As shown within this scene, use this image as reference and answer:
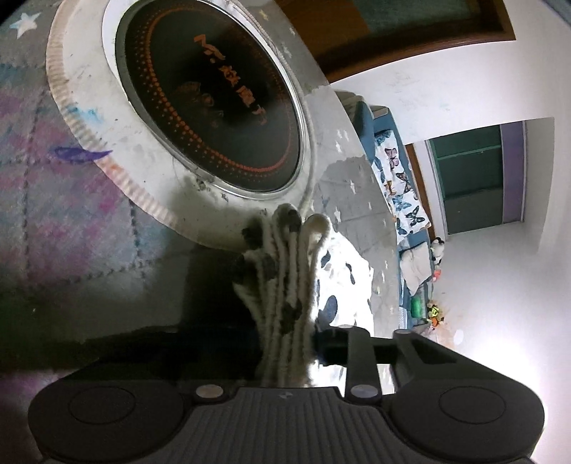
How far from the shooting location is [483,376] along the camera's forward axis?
0.056m

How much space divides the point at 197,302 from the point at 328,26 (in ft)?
7.803

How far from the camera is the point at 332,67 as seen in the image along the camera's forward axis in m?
1.811

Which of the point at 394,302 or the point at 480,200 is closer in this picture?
the point at 394,302

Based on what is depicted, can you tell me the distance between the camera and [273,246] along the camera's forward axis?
12.8 centimetres

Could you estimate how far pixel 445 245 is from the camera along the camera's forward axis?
3339 mm

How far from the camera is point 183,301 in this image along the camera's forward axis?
12.7 centimetres

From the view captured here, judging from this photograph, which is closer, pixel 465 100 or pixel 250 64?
pixel 250 64

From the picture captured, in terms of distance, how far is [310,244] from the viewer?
5.20 inches

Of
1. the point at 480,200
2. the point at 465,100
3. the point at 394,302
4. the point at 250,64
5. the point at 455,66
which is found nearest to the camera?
the point at 250,64

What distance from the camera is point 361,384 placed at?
2.48 inches

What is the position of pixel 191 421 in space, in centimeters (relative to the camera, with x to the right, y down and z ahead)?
(-2.2, 3.8, 4.9)

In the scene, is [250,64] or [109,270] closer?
[109,270]

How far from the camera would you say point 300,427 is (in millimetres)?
49

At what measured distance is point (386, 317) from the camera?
0.484 metres

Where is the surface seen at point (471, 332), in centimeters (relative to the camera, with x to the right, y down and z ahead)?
(218.6, 95.0, 249.0)

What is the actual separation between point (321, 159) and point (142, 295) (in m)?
0.283

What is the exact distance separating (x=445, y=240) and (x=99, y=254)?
3.974m

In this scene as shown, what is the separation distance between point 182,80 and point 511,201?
4100 millimetres

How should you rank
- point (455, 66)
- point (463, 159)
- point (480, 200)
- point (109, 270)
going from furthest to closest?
1. point (480, 200)
2. point (463, 159)
3. point (455, 66)
4. point (109, 270)

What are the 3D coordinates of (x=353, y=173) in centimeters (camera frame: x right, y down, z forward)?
(11.8, -14.0, 44.8)

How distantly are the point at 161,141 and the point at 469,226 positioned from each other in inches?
161.84
